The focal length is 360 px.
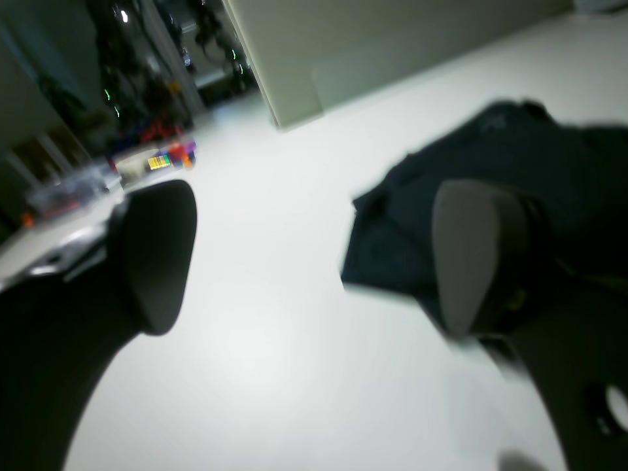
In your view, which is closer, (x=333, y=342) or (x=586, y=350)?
(x=586, y=350)

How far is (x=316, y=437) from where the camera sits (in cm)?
18.0

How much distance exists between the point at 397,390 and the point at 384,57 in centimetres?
63.3

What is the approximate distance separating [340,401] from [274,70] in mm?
603

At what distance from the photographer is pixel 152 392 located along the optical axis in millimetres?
245

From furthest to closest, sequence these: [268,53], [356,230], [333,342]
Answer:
1. [268,53]
2. [356,230]
3. [333,342]

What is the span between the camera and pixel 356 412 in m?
0.184

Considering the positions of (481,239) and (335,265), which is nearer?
(481,239)

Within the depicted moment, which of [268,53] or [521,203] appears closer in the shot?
[521,203]

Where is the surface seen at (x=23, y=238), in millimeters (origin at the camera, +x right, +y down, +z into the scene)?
(-531, 5, 660)

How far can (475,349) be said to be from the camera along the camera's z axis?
0.188 m

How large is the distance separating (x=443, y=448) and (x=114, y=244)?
0.162m

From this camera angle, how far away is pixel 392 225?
29.4 cm

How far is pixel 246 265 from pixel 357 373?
0.526 feet

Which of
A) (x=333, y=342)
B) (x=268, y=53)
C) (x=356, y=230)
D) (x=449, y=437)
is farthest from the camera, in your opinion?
(x=268, y=53)

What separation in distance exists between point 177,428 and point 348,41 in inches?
25.45

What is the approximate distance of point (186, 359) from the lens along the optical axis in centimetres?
25.9

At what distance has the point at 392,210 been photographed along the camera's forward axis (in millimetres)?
307

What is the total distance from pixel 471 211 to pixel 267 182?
1.326ft

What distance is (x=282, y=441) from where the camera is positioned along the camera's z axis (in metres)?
0.185

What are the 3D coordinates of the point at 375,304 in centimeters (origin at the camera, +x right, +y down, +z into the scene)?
(4.1, 4.6, 23.6)

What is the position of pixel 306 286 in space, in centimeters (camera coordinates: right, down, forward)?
(-0.6, 3.9, 27.6)

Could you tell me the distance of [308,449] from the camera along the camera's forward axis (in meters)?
0.177
